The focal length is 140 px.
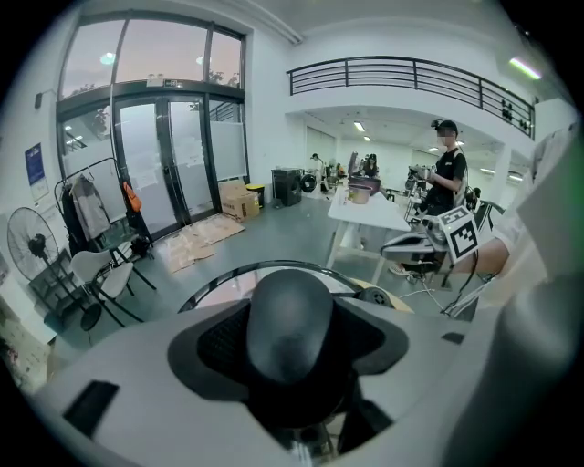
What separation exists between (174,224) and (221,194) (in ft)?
3.635

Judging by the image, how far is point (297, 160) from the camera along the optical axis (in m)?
4.319

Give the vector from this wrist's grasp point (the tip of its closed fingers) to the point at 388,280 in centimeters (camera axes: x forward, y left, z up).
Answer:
(125.1, -112.0, -50.6)

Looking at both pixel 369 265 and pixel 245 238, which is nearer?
pixel 369 265

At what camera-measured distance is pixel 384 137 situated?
4.785 m

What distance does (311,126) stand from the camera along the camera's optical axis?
4.302 meters

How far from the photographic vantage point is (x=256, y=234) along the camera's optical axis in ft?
7.116

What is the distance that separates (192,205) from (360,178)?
116.15 inches

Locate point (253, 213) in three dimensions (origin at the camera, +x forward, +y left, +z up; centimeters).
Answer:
(271.5, 76.7, 37.7)

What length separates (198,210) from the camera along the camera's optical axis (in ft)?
8.333

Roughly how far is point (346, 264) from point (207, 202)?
2.885 metres

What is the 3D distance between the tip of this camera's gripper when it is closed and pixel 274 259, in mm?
1618

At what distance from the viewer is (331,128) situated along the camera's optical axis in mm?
5297

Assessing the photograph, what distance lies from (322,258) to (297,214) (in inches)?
54.93

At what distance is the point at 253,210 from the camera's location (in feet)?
8.810

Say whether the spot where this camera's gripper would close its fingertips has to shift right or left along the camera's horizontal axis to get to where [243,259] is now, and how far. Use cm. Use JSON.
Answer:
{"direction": "left", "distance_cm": 61.0}

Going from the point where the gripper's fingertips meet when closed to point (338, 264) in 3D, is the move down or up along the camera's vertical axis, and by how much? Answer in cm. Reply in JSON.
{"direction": "down", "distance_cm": 35.7}

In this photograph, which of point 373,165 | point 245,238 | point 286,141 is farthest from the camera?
point 286,141

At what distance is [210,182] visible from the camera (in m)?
2.561

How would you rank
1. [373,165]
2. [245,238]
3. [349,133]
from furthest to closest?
[349,133] → [373,165] → [245,238]

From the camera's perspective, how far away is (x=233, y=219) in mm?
2651

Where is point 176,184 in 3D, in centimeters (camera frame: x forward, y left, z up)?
(200.5, 208.3, 87.2)

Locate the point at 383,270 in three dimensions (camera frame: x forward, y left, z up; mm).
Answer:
(1511, -1163, -479)

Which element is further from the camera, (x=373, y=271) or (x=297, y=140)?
(x=297, y=140)

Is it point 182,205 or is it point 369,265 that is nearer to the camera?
point 369,265

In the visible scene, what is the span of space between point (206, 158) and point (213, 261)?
211.4cm

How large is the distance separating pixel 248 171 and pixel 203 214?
5.057ft
